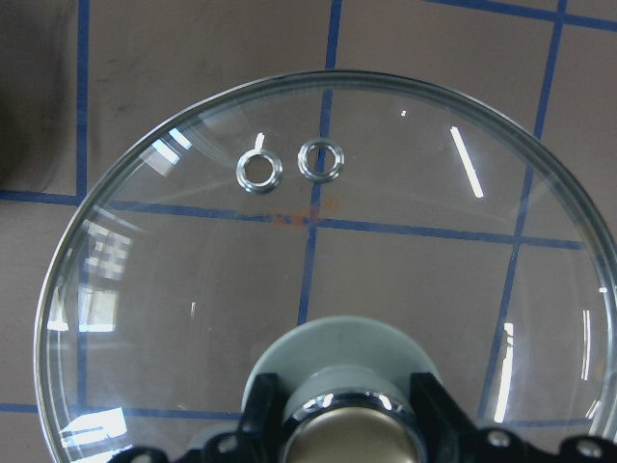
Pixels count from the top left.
**Question:** Depth estimate for the spot at (x=94, y=44), please. (in inches) Use a full sentence.
**Answer:** The distance from the camera to the spot at (x=94, y=44) is 16.5 inches.

**Question:** Which is farther away in this picture, the spot at (x=132, y=197) or the spot at (x=266, y=258)? Use a full sentence.
**Answer:** Of the spot at (x=132, y=197) and the spot at (x=266, y=258), the one farther from the camera is the spot at (x=266, y=258).

**Question:** Out of the spot at (x=111, y=175) and the spot at (x=13, y=53), which is closer in? Use a full sentence.
**Answer:** Of the spot at (x=111, y=175) and the spot at (x=13, y=53), the lower depth value goes to the spot at (x=111, y=175).

**Question:** how far away is the spot at (x=593, y=400) from the camera in this shot
(in inches) Use a full sentence.
**Answer:** The spot at (x=593, y=400) sits 6.8 inches from the camera.

